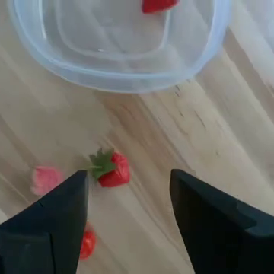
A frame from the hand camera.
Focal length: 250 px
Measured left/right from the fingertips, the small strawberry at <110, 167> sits 0.9 centimeters left.
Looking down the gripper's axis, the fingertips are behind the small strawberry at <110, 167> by 9.0 centimeters.
